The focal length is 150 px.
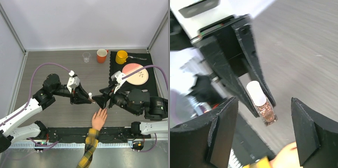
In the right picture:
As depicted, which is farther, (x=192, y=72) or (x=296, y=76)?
(x=192, y=72)

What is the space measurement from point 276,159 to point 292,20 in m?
0.596

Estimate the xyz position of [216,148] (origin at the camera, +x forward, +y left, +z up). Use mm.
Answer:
(89, 22, -38)

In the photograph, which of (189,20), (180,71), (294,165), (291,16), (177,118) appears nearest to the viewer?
(189,20)

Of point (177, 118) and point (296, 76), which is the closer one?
point (296, 76)

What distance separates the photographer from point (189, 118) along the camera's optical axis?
620 millimetres

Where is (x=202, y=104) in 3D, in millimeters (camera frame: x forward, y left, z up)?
(621, 211, -83)

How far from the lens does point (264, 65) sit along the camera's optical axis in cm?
61.2

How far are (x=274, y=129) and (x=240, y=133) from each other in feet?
0.395

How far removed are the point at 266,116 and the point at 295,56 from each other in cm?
44.5

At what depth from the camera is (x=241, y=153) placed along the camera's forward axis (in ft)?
1.589

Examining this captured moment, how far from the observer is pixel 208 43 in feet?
0.531

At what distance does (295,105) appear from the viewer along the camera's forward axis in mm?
121

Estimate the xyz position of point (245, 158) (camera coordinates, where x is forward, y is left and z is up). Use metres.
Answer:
(0.472, 0.027, -0.240)

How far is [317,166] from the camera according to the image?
74 millimetres

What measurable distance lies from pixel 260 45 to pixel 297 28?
0.181 metres

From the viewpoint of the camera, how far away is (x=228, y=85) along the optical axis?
193 millimetres

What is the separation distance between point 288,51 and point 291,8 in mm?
271

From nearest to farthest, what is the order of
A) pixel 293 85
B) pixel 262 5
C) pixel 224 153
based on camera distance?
pixel 224 153 < pixel 293 85 < pixel 262 5

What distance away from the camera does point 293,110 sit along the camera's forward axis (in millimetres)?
128

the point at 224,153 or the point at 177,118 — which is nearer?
the point at 224,153

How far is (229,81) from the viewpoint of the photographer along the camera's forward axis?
18.8 centimetres

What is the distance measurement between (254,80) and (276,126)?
319mm
